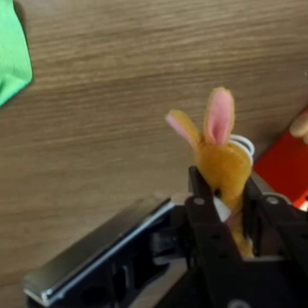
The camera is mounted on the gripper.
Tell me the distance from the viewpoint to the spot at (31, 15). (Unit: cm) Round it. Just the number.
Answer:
27
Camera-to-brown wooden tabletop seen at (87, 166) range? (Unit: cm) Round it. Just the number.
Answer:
32
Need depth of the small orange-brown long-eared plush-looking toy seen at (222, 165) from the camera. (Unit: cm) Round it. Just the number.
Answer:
15
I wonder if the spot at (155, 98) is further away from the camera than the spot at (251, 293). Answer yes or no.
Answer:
Yes.
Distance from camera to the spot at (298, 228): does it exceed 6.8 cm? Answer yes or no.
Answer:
Yes.
